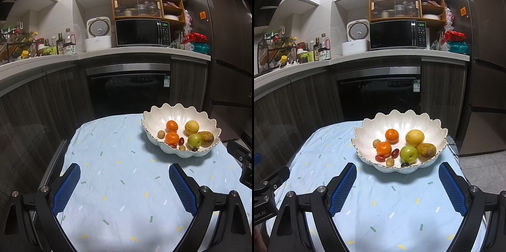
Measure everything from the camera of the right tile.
Q: How far do you reckon the white scalloped bowl at pixel x=375, y=129 is from the yellow fruit at pixel x=415, y=138?
A: Around 159 millimeters, point to point.
Q: Please report the distance between the lens and the pale blue cloth at pixel x=388, y=208.
A: I'd say 226 millimeters.
Q: Planning a pinch grasp on the green apple at pixel x=409, y=154: how wide is it?
A: About 48 millimeters across.
Q: Which of the white scalloped bowl at pixel x=375, y=129 and the green apple at pixel x=409, y=154 is at the front, depth-wise?
A: It's the green apple.
Q: Give me the range from the camera to the yellow fruit at pixel x=415, y=138.
A: 357 millimeters from the camera.
Q: how far away is the pale blue cloth at pixel x=388, y=208 from the tan round fruit at pixel x=376, y=143
A: The distance is about 207 millimeters.
